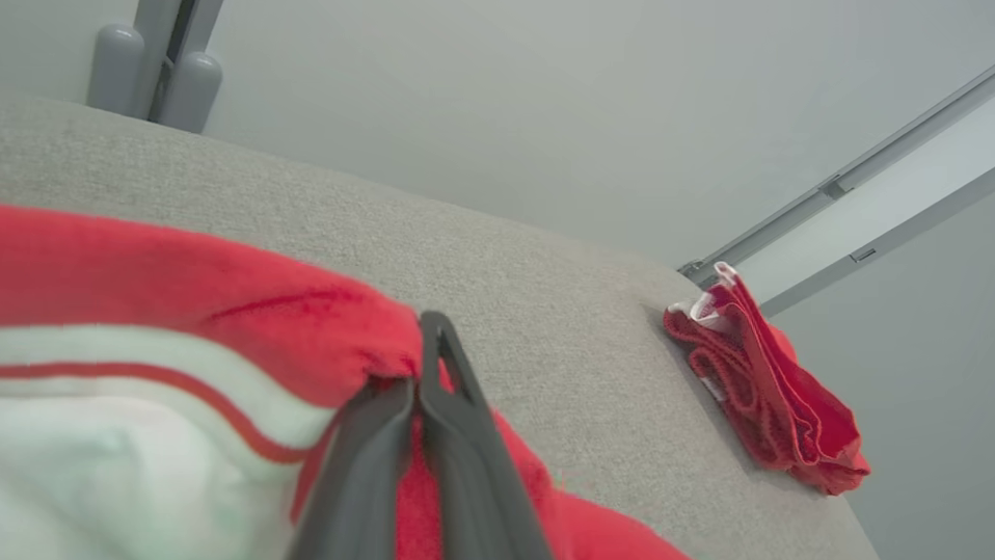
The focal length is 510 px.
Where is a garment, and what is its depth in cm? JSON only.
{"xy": [790, 420], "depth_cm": 33.1}
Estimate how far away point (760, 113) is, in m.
0.743
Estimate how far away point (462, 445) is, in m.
0.077
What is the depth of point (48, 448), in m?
0.111
